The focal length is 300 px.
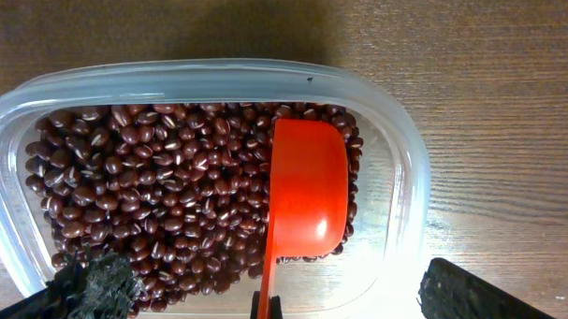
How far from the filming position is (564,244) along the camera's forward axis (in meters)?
0.204

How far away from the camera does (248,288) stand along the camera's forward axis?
0.221m

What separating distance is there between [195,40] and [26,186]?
0.321 ft

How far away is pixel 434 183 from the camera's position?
0.186m

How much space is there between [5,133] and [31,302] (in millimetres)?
68

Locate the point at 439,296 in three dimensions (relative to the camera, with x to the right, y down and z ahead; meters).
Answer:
(0.044, 0.039, 0.086)

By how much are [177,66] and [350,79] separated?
0.054 m

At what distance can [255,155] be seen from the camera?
0.129 meters

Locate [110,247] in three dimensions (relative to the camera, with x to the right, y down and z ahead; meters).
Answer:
(-0.071, 0.036, 0.124)

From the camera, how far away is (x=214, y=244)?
5.38 inches

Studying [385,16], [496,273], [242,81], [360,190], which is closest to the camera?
[242,81]

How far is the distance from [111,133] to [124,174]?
0.016 m

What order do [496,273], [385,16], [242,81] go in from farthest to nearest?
[496,273] > [385,16] > [242,81]

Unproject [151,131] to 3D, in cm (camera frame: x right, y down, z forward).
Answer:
(-5.1, -1.1, 11.5)

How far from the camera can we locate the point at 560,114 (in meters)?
0.169

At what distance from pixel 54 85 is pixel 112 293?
0.067 meters

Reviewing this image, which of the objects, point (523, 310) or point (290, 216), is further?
point (290, 216)

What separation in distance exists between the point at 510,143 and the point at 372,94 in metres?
0.133

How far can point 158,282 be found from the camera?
13.3 cm

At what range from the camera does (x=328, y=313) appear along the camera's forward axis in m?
0.230

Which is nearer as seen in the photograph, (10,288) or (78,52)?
(78,52)

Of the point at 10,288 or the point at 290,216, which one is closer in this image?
the point at 290,216

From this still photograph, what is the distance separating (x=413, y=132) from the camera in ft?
0.317
